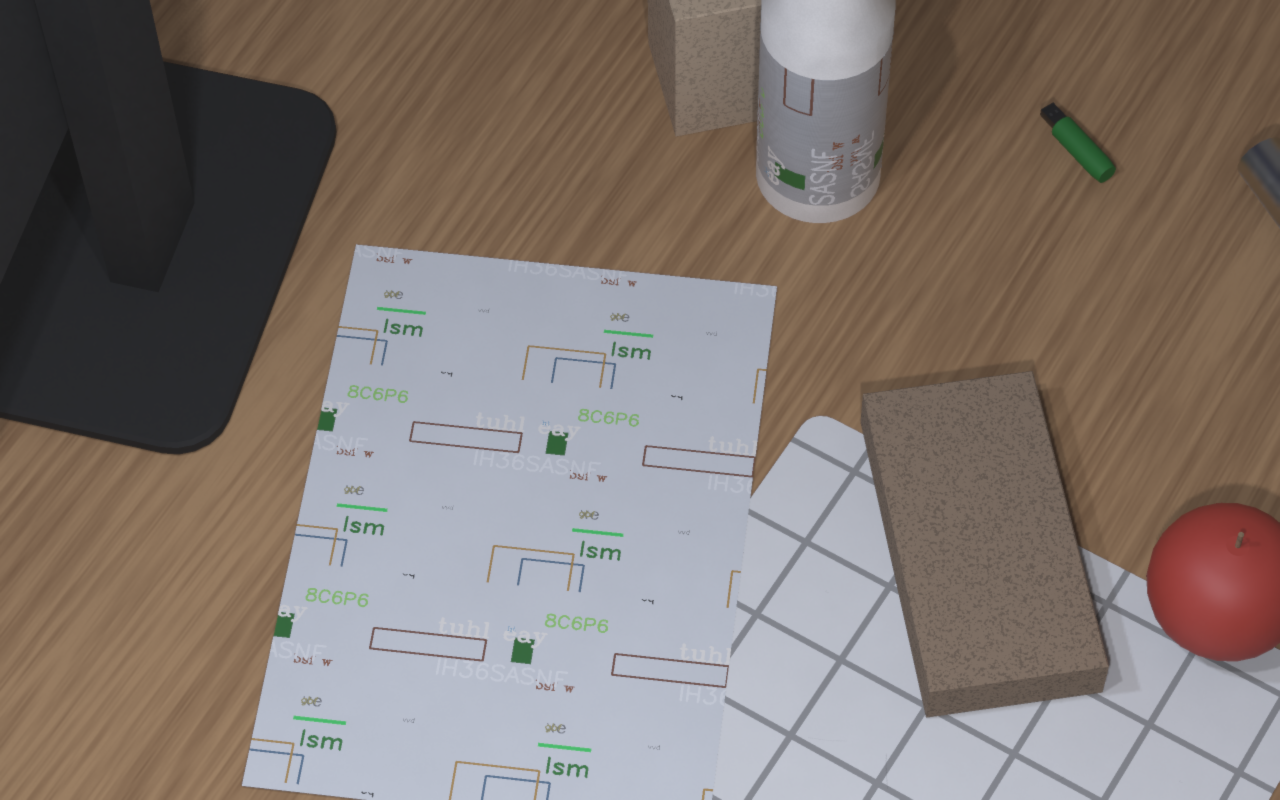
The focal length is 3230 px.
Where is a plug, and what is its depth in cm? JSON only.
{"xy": [1078, 143], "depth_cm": 161.9}
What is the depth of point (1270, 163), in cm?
159.4
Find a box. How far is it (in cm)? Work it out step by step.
Position in the image: (982, 545)
Edges: (892, 563), (1071, 523)
Span in pixels = √((1071 − 892)² + (563 − 523)²) = 183 px
Physical span ≈ 8.5 cm
Depth = focal length × physical span ÷ span in pixels = 3230 × 8.5 ÷ 183 = 150.0 cm
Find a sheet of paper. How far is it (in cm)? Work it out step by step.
Position in the image: (518, 536)
Edges: (300, 509), (741, 565)
Span in pixels = √((741 − 300)² + (565 − 509)²) = 445 px
Physical span ≈ 21.0 cm
Depth = focal length × physical span ÷ span in pixels = 3230 × 21.0 ÷ 445 = 152.4 cm
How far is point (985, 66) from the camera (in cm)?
166.0
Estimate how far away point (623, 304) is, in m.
1.583
